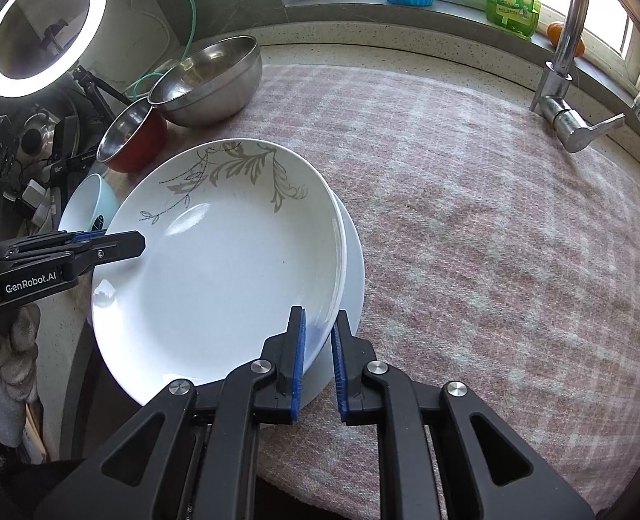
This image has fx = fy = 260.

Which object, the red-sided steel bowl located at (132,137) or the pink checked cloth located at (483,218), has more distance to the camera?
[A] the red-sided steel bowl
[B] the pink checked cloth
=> A
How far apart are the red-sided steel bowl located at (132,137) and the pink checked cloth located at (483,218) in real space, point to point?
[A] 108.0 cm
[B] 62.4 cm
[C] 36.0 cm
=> C
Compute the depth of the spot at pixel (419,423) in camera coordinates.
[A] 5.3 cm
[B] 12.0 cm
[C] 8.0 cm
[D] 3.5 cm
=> A
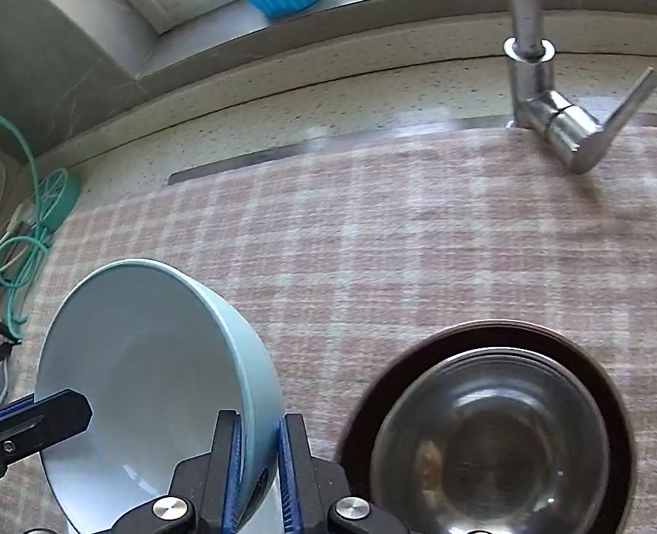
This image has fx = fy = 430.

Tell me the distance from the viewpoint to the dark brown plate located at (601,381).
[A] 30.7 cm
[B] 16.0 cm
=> B
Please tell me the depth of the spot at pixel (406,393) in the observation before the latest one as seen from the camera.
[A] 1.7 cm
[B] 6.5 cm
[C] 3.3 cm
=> B
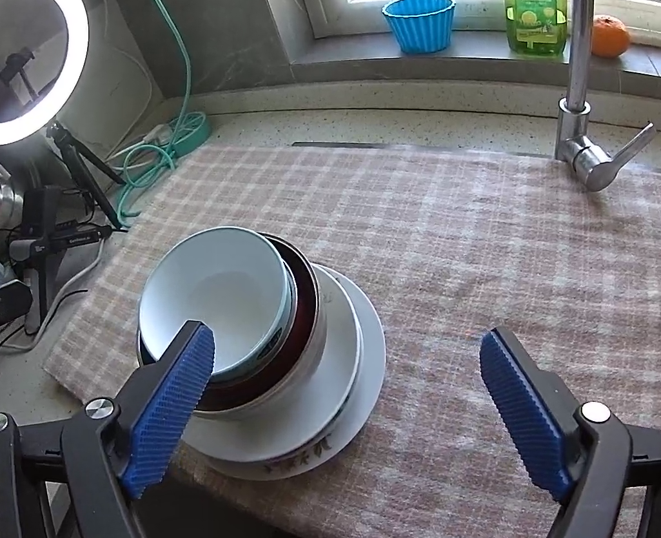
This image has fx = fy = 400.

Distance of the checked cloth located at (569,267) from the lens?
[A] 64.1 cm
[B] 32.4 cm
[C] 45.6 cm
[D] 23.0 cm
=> B
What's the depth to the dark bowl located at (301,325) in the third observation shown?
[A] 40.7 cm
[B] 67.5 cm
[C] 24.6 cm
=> C
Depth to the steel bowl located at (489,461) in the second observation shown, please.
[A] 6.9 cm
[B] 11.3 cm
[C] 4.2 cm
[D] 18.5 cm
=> D
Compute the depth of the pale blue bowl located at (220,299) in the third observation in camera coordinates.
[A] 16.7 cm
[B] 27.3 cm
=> B
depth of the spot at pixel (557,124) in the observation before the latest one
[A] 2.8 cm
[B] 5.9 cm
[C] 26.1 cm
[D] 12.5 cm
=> C
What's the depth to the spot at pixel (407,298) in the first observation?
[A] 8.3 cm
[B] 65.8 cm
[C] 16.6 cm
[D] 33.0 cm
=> C
